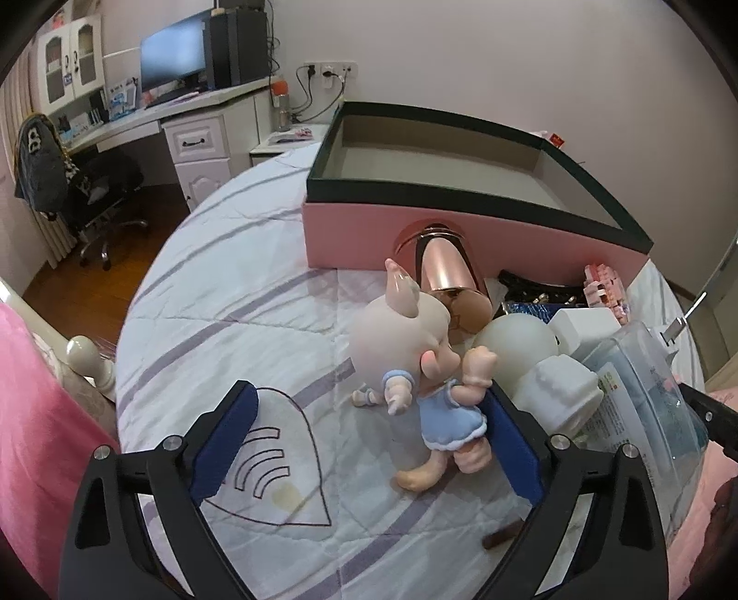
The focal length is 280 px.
The camera sees the spot at column 324, row 238 at a depth of 16 cm.
The direct distance between the spot at column 445, row 190 and the spot at column 496, row 508 works out to 15 cm.
From the viewpoint of this photo, the spot at column 445, row 398 is 9 cm away.
The estimated depth of the spot at column 258, row 76 from the camera is 89 cm.
Going straight from the spot at column 324, row 238 to the spot at column 419, row 308 covers 9 cm.
The distance between the lens and the spot at column 324, row 121 is 119 cm.
For the spot at column 445, row 190 versus the spot at column 496, row 508, closer to the camera is the spot at column 496, row 508.
Along the camera's viewing axis, the spot at column 419, row 308 is 9 cm out.
